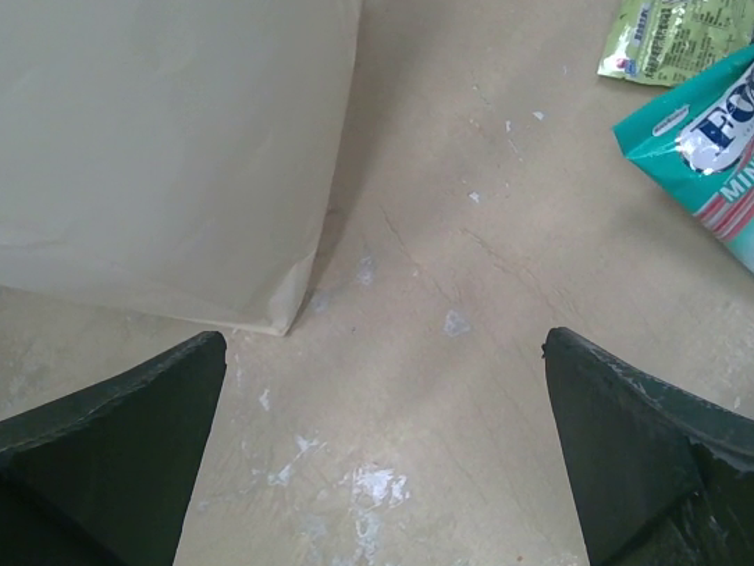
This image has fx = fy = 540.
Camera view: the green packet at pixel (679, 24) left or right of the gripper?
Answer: right
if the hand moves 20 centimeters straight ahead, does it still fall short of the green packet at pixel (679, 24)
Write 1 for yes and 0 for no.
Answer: 1
